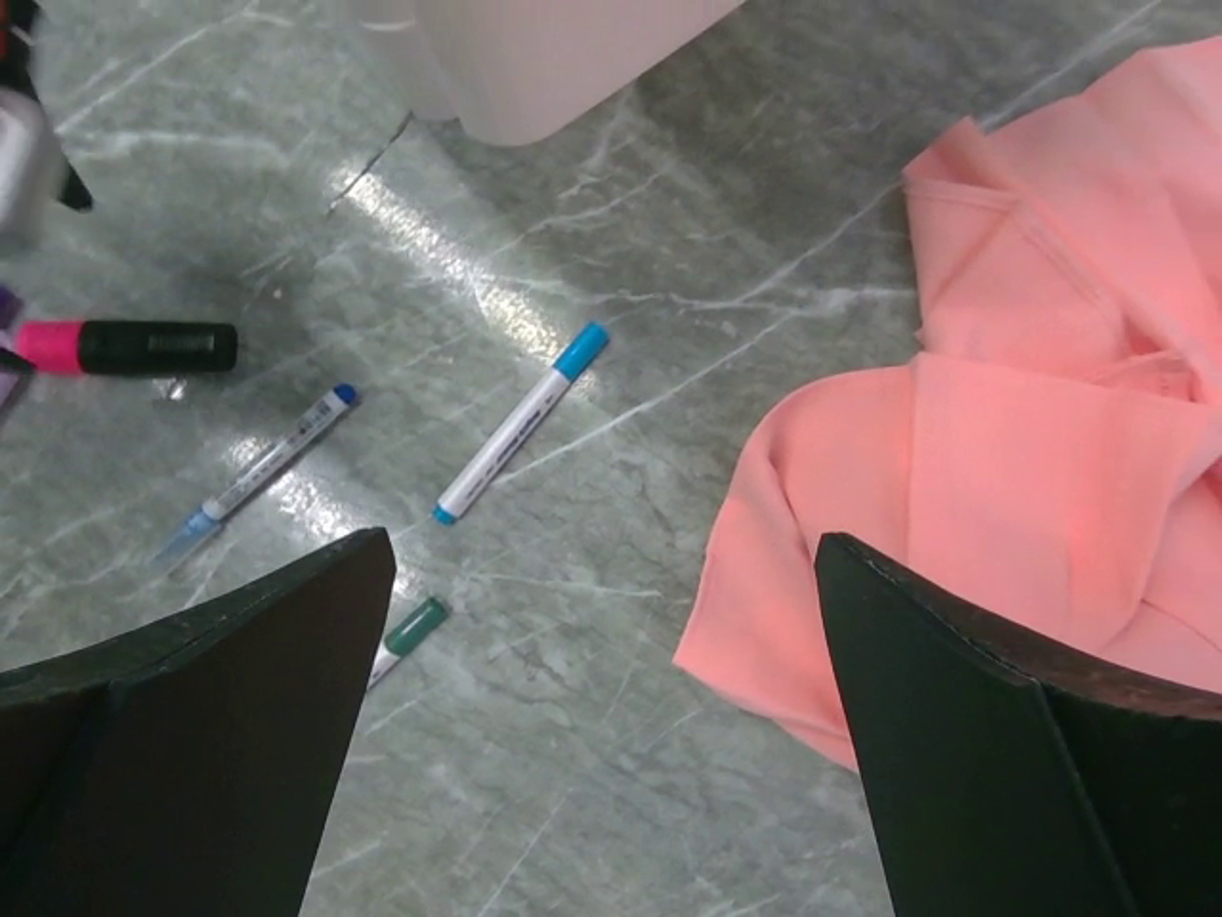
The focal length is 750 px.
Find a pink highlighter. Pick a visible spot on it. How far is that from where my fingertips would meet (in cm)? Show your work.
Where the fingertips would meet: at (598, 547), depth ≈ 14.9 cm
Pink highlighter: at (69, 348), depth ≈ 36.8 cm
Ahead = object depth − fingertip depth = 36.8 − 14.9 = 21.9 cm
Right of the fingertips ≈ -27.0 cm
Down from the fingertips ≈ -7.1 cm
Distance = √(ahead² + right² + down²) = √(21.9² + (-27.0)² + (-7.1)²) = 35.5 cm
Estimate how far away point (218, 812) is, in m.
0.089
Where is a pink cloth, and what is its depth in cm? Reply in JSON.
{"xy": [1033, 463], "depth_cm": 32.4}
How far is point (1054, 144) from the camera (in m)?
0.365
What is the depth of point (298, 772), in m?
0.110
